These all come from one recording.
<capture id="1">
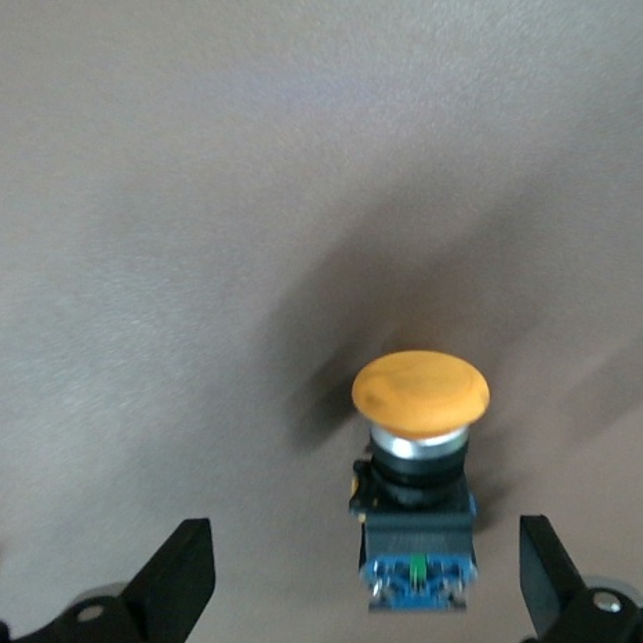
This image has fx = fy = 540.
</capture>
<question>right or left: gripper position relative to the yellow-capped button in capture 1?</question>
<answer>left</answer>
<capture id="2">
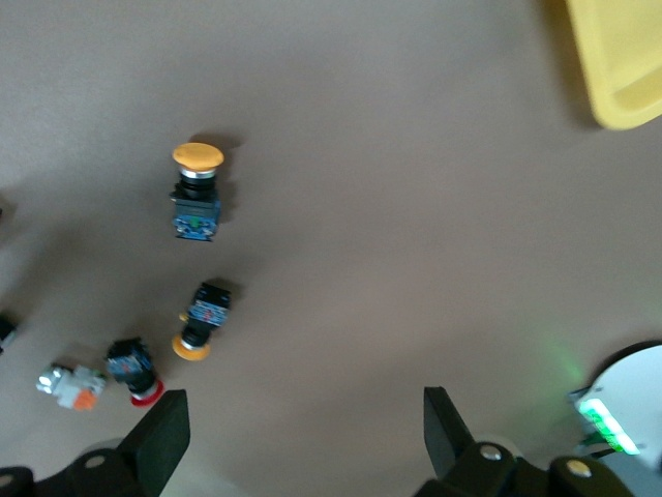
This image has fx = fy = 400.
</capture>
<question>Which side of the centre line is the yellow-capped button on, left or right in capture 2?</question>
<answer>left</answer>
